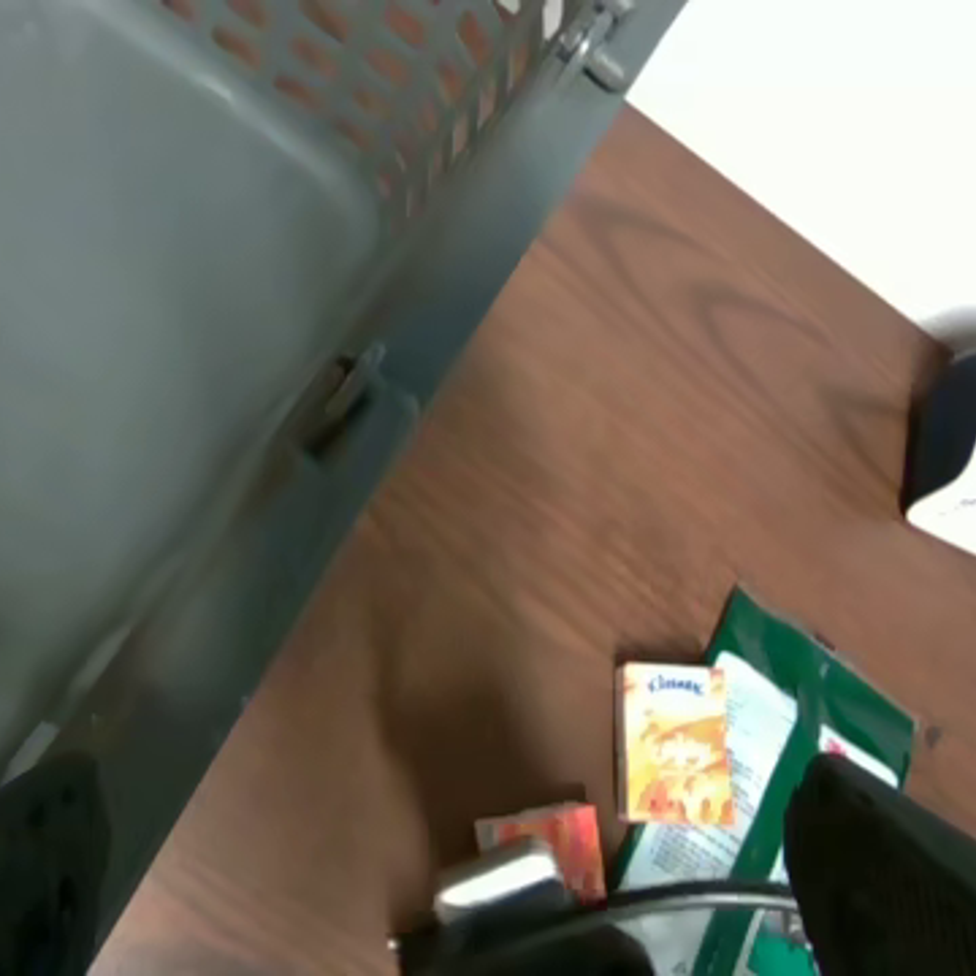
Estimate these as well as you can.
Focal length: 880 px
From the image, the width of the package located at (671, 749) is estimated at 5.2 cm.
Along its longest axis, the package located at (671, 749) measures 7.3 cm.
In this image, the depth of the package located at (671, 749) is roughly 41.8 cm.
